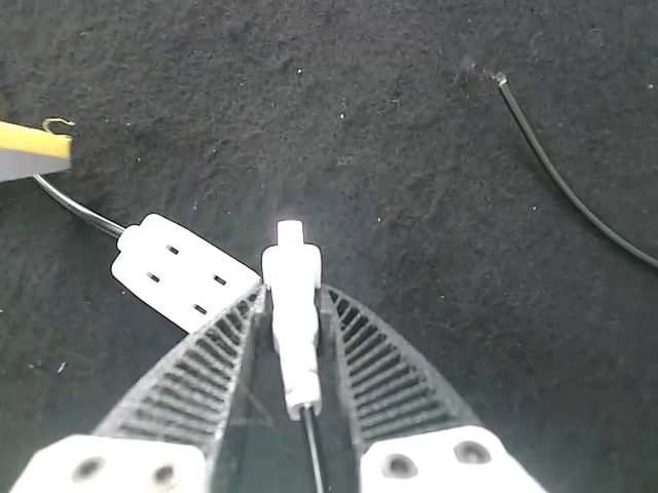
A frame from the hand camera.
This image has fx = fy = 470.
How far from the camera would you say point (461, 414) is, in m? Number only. 0.086
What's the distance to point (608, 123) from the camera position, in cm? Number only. 17.9
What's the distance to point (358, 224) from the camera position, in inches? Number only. 7.1
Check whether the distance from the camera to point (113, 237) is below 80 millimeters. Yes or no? no
